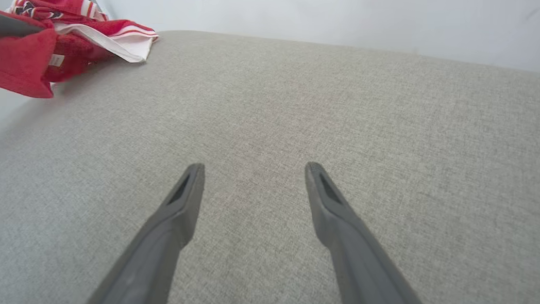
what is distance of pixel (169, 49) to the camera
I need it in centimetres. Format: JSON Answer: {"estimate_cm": 36.6}
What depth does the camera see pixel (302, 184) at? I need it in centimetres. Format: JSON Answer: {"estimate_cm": 15.3}
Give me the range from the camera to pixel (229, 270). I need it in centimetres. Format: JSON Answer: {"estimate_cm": 12.7}
